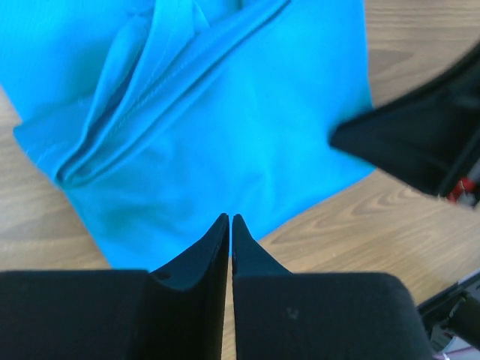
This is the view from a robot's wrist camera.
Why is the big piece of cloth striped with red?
The cloth isn't striped with red; it is plain bright blue.
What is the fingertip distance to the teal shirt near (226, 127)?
6.8 centimetres.
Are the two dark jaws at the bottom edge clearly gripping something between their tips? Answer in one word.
No
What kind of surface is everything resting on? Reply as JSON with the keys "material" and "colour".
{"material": "wood or wood-look", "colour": "brown"}
